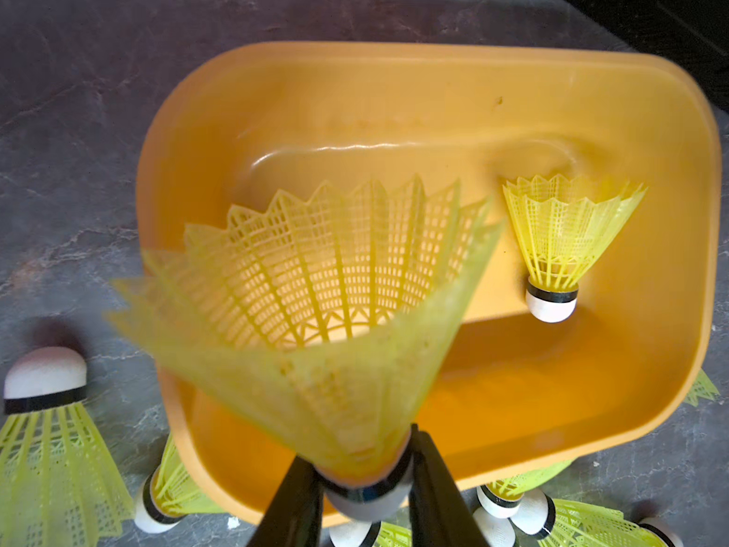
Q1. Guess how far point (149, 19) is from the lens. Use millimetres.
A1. 147 millimetres

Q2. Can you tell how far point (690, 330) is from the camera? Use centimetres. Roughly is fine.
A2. 16 centimetres

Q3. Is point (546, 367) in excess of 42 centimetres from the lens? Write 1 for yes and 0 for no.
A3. 0

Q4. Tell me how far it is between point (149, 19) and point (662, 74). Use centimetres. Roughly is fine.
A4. 23 centimetres

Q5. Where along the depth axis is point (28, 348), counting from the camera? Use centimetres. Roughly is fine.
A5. 15 centimetres

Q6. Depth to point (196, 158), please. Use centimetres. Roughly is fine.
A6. 11 centimetres

